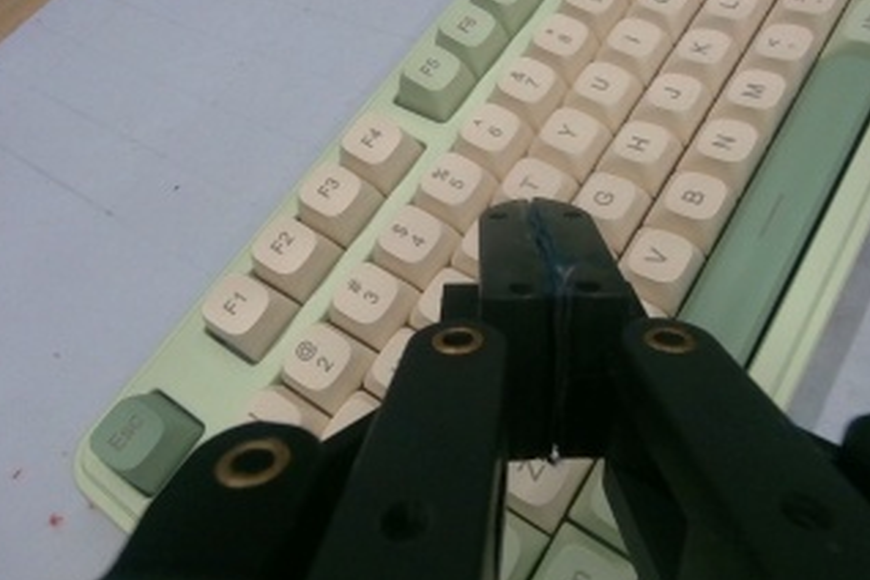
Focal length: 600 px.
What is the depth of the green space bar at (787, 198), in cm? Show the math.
True span ≈ 1.7 cm
Endpoints: (753, 181), (819, 214)
Apparent span = √((819 - 753)² + (214 - 181)²) = 74 px
Distance from the camera = focal length × true span / apparent span = 600 × 1.7 / 74 = 13.8 cm
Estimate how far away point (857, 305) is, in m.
0.155
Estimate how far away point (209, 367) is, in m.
0.151
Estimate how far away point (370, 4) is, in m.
0.255
